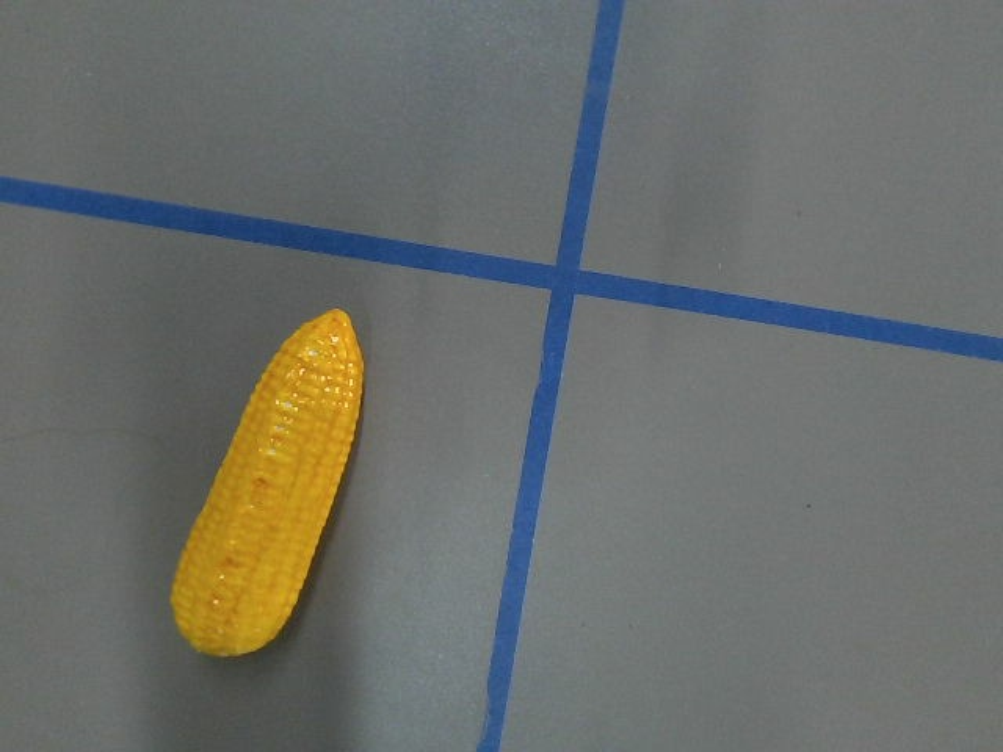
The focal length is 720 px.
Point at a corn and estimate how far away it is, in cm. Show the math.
Position in the image: (256, 533)
Edge pixels: (208, 652), (344, 313)
Size in the image = √((344 - 208)² + (652 - 313)²) = 365 px
Physical size ≈ 13.4 cm
Depth = focal length · physical size / size in the image = 720 · 13.4 / 365 = 26.4 cm
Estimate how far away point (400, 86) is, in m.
0.292
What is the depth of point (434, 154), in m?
0.296
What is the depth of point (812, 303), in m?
0.312
